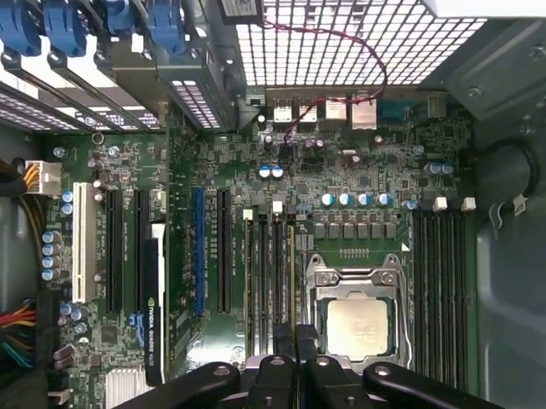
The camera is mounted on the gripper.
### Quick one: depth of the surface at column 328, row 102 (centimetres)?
22.5 cm or so.

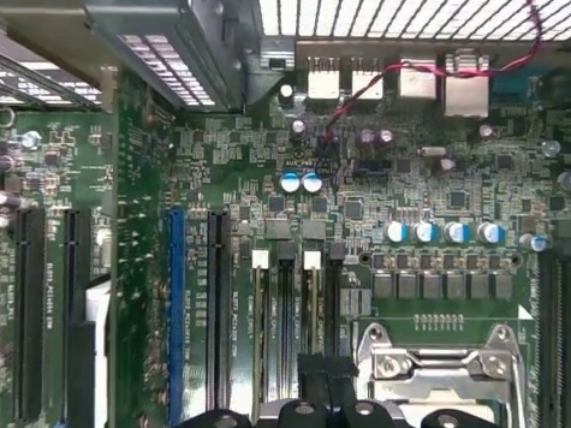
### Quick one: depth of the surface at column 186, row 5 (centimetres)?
10.1 cm or so.

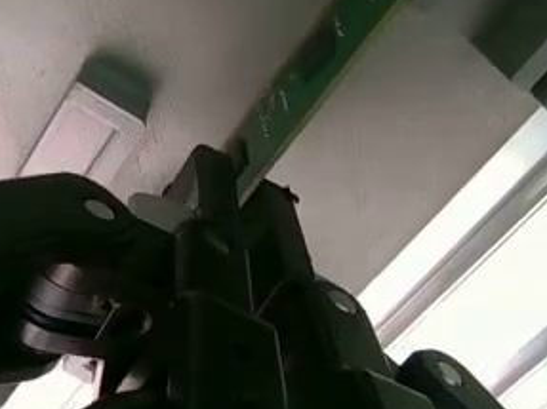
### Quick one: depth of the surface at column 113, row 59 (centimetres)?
16.3 cm or so.

